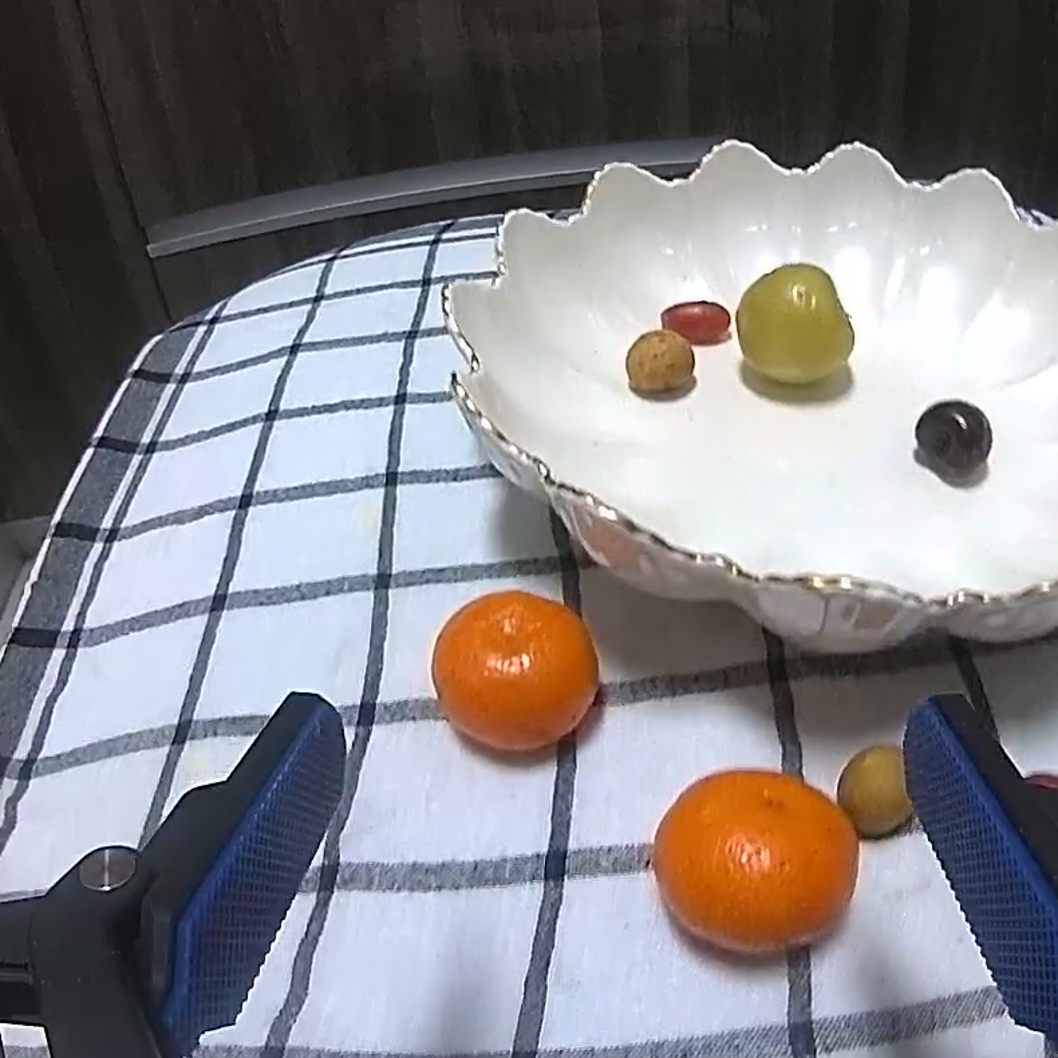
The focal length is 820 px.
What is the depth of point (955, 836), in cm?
9.3
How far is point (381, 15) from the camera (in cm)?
60.6
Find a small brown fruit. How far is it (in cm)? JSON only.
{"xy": [662, 363], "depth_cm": 31.6}
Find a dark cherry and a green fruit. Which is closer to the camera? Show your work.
Dark cherry: at (952, 439), depth ~ 27.3 cm
Green fruit: at (792, 326), depth ~ 30.2 cm
Comparison: 27.3 < 30.2
Closer to the camera: dark cherry
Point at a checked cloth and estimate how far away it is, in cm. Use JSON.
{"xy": [367, 510], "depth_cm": 29.3}
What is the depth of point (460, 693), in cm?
20.5
